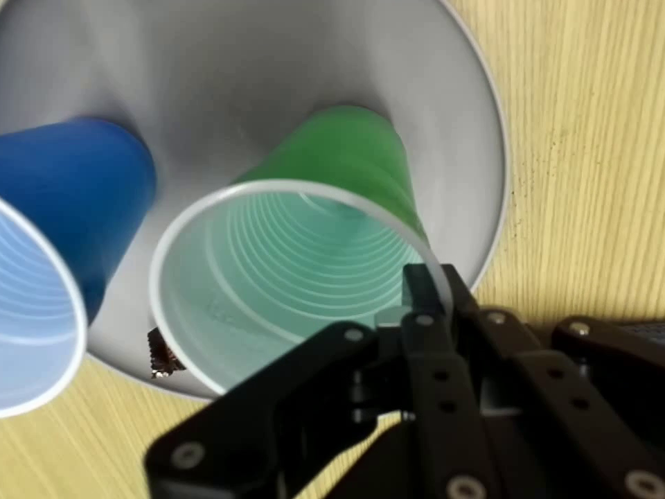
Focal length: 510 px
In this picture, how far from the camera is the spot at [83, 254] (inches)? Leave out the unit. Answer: 6.2
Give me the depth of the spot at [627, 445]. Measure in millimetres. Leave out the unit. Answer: 76
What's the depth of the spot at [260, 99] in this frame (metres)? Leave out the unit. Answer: 0.242
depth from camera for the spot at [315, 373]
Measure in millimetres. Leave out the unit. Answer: 104
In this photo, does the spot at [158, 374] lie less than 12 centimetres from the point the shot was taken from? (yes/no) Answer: no
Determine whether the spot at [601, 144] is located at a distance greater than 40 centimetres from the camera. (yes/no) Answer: no
